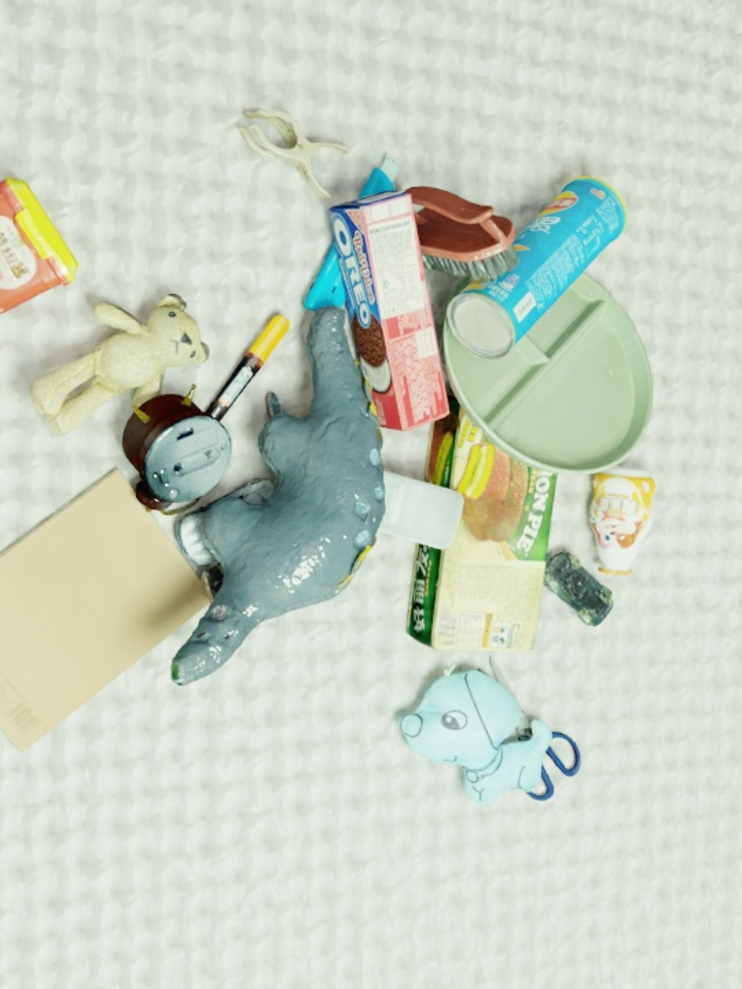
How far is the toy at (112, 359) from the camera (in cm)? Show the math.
Edges: (36, 406), (186, 302)
Real size across the view ≈ 15.0 cm
Size in pixels = √((186 − 36)² + (406 − 302)²) = 183 px
Focal length ≈ 1260 px
Depth = focal length × real size / size in pixels = 1260 × 15.0 / 183 = 103.3 cm
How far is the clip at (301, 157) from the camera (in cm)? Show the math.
Edges: (246, 109), (329, 198)
Real size across the view ≈ 10.6 cm
Size in pixels = √((329 − 246)² + (198 − 109)²) = 122 px
Depth = focal length × real size / size in pixels = 1260 × 10.6 / 122 = 109.5 cm
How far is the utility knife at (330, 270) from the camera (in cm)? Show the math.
Edges: (389, 156), (315, 311)
Real size across the view ≈ 15.5 cm
Size in pixels = √((389 − 315)² + (311 − 156)²) = 172 px
Depth = focal length × real size / size in pixels = 1260 × 15.5 / 172 = 113.5 cm
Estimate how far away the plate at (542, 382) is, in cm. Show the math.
Edges: (464, 415), (645, 353)
Real size across the view ≈ 18.0 cm
Size in pixels = √((645 − 464)² + (415 − 353)²) = 191 px
Depth = focal length × real size / size in pixels = 1260 × 18.0 / 191 = 118.7 cm
